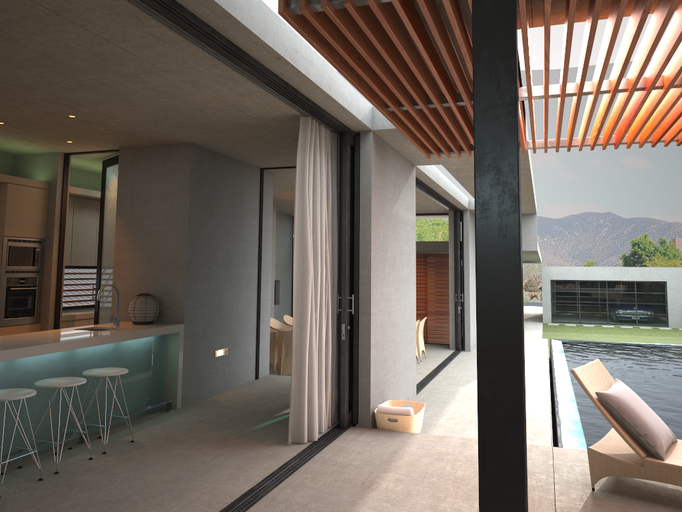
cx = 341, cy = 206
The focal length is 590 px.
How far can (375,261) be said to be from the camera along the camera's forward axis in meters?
6.09

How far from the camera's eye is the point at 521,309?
162cm

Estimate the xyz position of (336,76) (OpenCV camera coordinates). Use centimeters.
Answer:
(-4, -111, 504)

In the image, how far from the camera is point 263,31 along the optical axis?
3719mm

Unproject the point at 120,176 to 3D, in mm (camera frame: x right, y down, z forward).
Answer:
(-2632, -361, 7038)

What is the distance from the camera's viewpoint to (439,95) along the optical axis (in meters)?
4.46

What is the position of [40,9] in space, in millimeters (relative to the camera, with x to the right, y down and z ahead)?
(-1681, -1102, 3297)

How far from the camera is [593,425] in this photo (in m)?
7.13

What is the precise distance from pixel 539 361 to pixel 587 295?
18.3m

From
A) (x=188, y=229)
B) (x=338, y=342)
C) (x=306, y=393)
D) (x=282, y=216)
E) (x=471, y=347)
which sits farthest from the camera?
(x=282, y=216)

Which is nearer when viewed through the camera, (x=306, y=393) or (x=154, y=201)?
(x=306, y=393)

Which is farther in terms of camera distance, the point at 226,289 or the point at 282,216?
the point at 282,216

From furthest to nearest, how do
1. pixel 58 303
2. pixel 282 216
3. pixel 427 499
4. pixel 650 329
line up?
1. pixel 650 329
2. pixel 282 216
3. pixel 58 303
4. pixel 427 499

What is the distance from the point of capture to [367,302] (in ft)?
19.3

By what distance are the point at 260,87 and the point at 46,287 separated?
4375 millimetres

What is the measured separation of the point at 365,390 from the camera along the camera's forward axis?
5801mm

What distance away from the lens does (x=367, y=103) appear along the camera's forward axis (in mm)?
5915

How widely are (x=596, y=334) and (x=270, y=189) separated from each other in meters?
19.6

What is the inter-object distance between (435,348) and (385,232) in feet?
26.5

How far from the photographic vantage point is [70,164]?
298 inches

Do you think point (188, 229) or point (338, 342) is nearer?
point (338, 342)

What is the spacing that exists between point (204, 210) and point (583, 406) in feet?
19.0

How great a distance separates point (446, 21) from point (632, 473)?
128 inches
